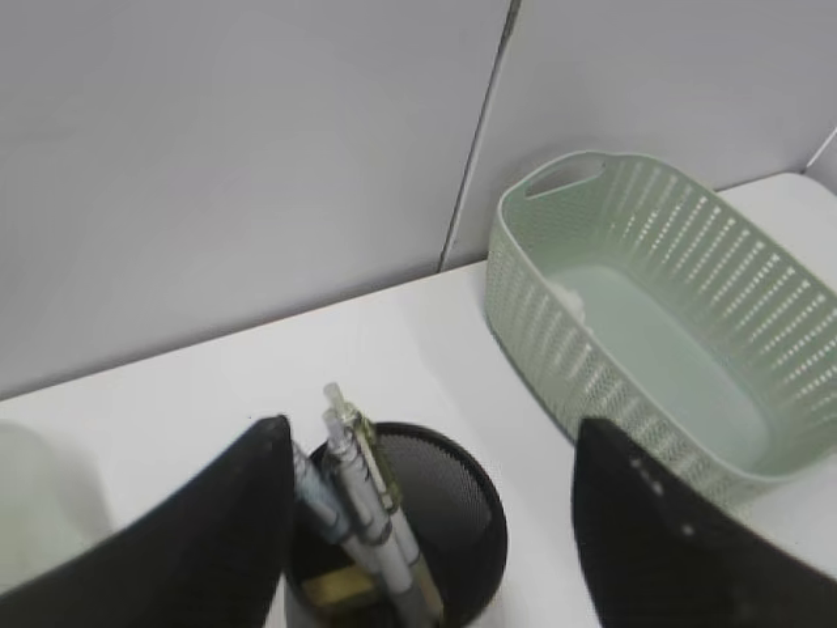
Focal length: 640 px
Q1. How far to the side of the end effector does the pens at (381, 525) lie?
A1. 18 mm to the left

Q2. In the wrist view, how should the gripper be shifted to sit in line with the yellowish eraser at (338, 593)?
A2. 36 mm to the left, 132 mm down

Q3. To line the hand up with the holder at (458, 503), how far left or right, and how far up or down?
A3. 13 mm to the right, 103 mm down

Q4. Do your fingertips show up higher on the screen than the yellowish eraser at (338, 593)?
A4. Yes

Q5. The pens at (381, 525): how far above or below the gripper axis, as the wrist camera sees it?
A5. 99 mm down

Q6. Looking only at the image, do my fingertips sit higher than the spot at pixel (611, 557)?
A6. Yes

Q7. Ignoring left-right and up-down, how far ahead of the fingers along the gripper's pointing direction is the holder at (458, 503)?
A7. 121 mm

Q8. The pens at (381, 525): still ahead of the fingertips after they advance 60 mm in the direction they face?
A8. Yes

